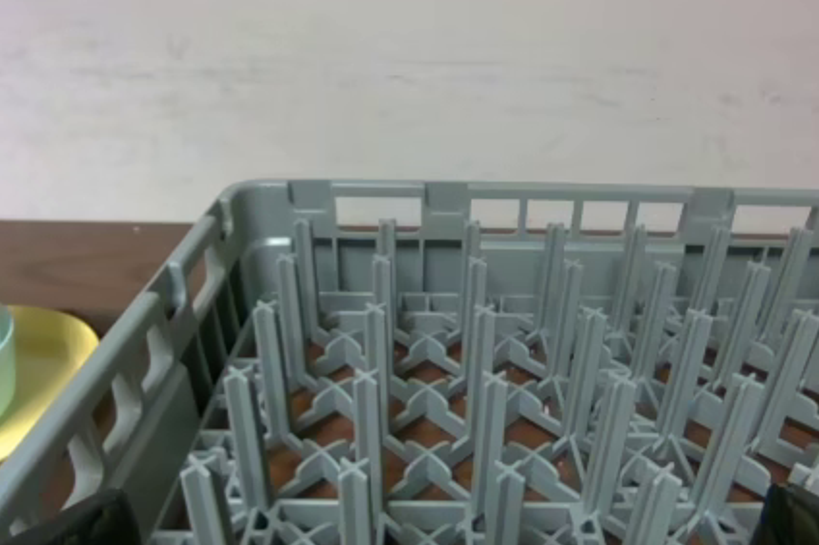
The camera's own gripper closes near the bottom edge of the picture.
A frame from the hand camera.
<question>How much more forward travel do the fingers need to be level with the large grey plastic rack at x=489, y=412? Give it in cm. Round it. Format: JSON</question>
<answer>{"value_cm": 15}</answer>
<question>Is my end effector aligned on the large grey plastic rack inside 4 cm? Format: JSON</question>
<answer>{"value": false}</answer>
